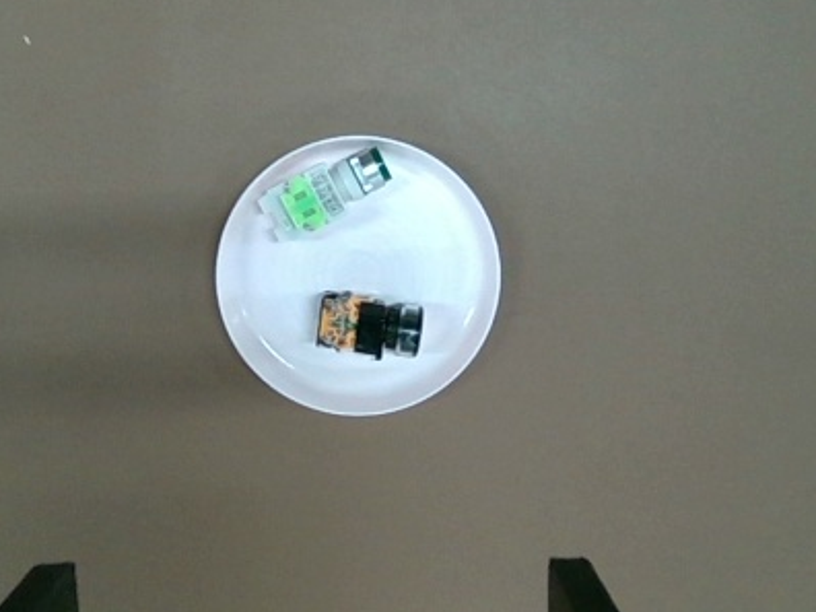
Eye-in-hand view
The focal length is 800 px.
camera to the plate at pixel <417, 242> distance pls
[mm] ~527 millimeters.
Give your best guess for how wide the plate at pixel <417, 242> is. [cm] ~18.4 centimeters.
